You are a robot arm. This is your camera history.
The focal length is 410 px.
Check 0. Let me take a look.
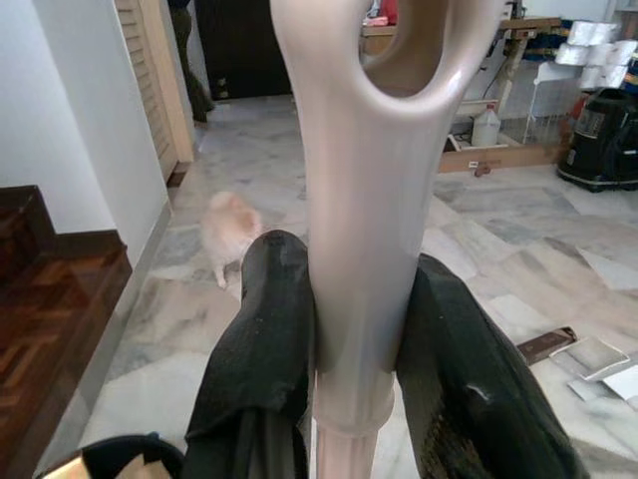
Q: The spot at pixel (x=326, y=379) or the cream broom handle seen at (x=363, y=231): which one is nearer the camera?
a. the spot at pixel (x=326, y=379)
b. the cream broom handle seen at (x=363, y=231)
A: b
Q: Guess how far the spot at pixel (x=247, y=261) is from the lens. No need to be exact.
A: 4 inches
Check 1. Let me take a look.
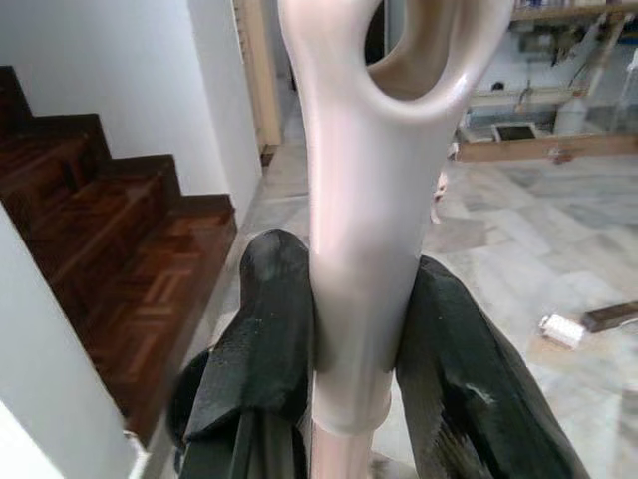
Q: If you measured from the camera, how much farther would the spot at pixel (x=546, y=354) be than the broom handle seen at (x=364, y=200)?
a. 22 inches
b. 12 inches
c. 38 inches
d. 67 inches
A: c
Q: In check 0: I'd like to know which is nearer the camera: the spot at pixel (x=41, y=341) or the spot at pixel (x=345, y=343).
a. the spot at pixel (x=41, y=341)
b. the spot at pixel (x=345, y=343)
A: b
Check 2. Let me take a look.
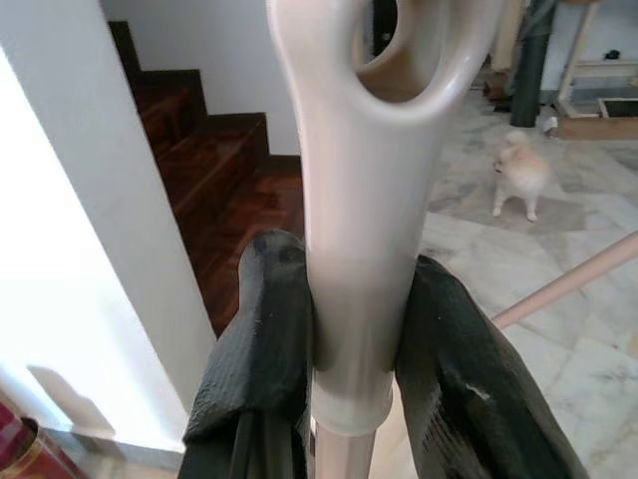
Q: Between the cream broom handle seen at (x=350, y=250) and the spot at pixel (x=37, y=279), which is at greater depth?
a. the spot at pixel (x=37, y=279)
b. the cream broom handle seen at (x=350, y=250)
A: a
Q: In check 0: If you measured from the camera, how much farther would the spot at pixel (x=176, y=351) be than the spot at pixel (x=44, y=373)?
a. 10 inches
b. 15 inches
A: a
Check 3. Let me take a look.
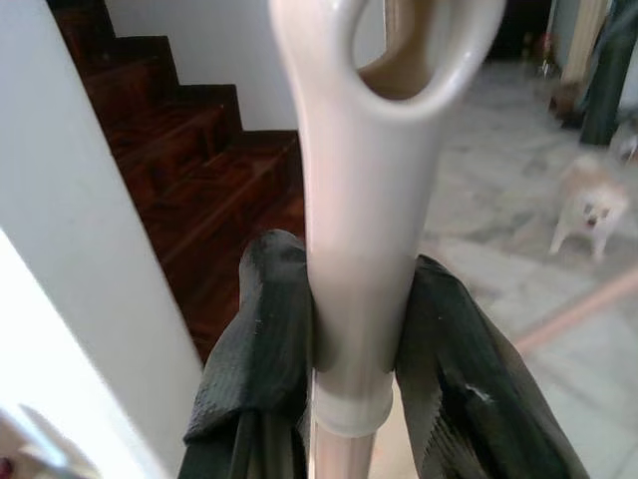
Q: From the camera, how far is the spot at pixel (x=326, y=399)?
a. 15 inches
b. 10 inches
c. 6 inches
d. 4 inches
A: d
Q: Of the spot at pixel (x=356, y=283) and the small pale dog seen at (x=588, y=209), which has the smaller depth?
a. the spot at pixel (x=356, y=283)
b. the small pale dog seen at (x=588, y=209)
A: a
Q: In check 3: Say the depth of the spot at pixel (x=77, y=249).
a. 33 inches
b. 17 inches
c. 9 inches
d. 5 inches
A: b
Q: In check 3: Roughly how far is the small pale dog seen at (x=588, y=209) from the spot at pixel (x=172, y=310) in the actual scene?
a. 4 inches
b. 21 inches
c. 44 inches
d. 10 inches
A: c
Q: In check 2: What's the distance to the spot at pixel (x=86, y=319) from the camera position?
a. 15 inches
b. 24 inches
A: b
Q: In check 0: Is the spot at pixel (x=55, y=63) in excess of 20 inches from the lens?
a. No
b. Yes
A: b
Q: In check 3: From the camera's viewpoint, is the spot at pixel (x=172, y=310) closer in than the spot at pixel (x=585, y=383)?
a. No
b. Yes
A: b
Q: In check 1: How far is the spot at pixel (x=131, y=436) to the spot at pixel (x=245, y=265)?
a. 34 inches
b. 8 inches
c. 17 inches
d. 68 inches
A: a
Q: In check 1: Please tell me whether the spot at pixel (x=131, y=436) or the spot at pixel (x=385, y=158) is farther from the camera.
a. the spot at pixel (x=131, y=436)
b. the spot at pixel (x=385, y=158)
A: a
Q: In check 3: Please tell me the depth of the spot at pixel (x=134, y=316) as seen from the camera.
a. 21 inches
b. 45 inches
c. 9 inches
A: a
